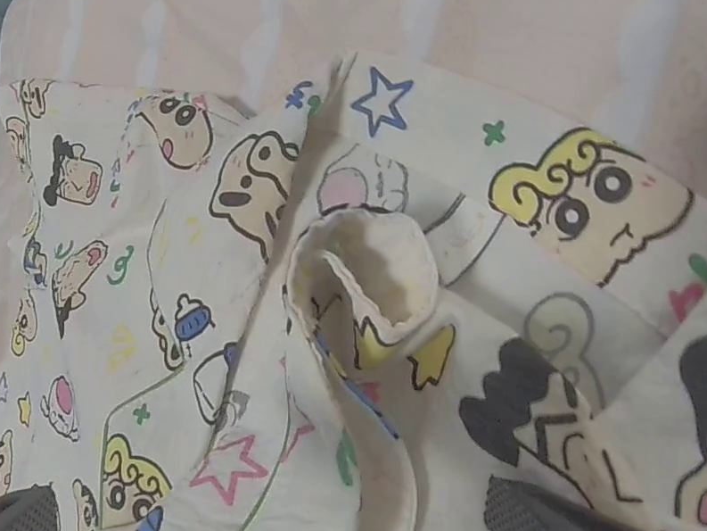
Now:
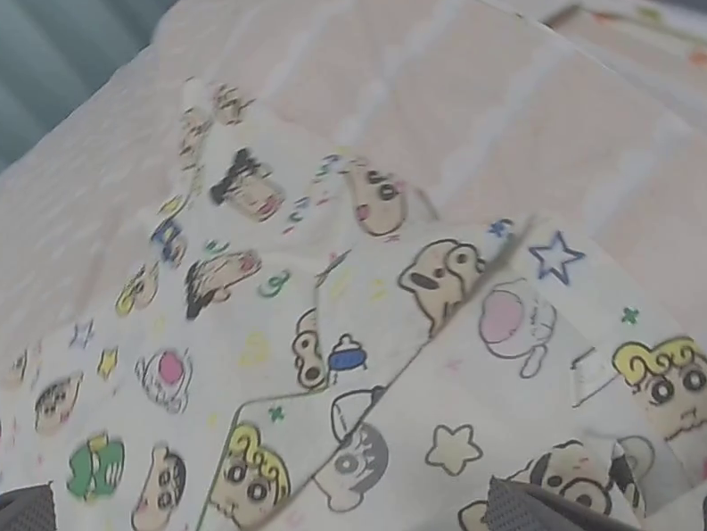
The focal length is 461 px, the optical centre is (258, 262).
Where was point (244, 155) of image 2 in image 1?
[59, 142]
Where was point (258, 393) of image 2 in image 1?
[123, 395]
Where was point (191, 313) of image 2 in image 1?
[61, 329]
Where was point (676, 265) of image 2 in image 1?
[540, 42]
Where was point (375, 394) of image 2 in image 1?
[230, 353]
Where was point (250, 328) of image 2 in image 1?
[112, 324]
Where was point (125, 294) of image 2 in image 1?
[16, 333]
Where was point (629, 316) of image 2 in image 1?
[493, 133]
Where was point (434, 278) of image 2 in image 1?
[243, 190]
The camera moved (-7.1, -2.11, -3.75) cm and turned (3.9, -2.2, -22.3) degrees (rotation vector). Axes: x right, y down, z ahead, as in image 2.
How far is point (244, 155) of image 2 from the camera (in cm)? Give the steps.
Match in image 1: (59, 142)
Lens distortion: too large to triangulate
Depth by eye ≈ 32.1 cm
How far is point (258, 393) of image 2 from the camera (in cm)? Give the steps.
Match in image 1: (123, 395)
Lens distortion: small
With the camera's turn undone = (123, 395) rotated by (-3.9, 2.2, 22.3) degrees = (93, 368)
Shift in x = 93 − 258 = -165 px
Pixels from centre = 93 − 258 = -165 px
Depth = (focal length × move right − pixels from centre × move ahead) ÷ shift = (461 × (-7.1) − (-165) × (-3.75)) ÷ (-165) = (-3273.1 − 618.75) ÷ (-165) = -3891.85 ÷ (-165) = 23.6 cm
